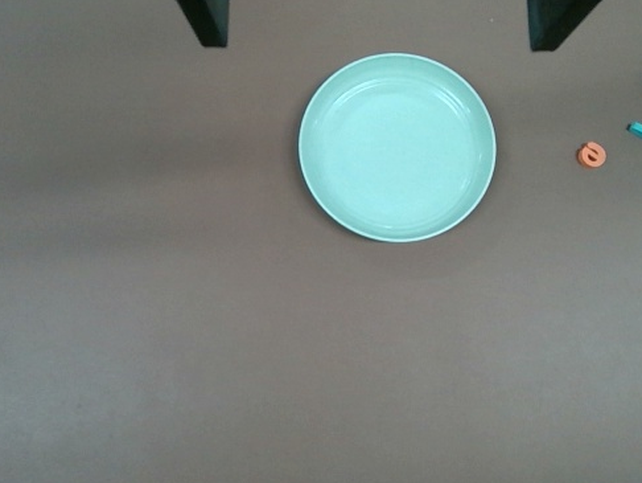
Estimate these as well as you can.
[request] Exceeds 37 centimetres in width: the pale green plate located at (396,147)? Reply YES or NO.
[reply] NO
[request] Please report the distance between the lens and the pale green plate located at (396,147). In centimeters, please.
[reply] The photo places the pale green plate located at (396,147) at a depth of 53.5 centimetres.
